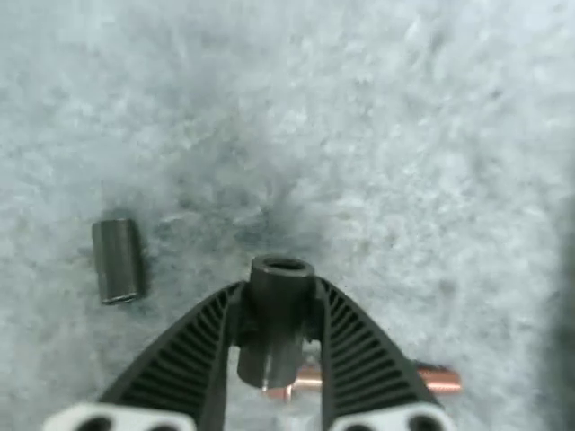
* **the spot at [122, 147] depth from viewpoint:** 7.5 inches
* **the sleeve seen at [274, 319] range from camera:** 4.6 inches
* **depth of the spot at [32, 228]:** 7.3 inches
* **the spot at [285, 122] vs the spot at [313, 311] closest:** the spot at [313, 311]
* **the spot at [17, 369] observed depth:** 6.7 inches
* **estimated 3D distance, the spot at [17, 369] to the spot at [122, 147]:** 4.2 inches
